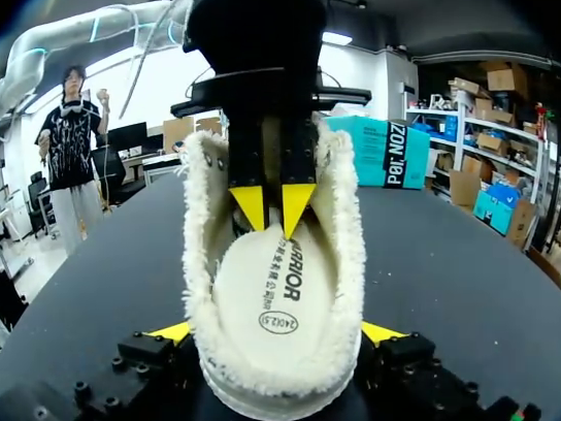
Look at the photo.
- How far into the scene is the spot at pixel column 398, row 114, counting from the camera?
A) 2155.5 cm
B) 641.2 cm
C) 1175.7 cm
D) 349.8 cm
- D)
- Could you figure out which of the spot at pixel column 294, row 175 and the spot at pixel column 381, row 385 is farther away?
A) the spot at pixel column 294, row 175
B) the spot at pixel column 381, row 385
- A)
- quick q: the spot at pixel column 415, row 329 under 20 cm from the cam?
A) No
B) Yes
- B)
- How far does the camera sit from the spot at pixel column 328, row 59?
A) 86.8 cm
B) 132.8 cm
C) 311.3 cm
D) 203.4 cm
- C)
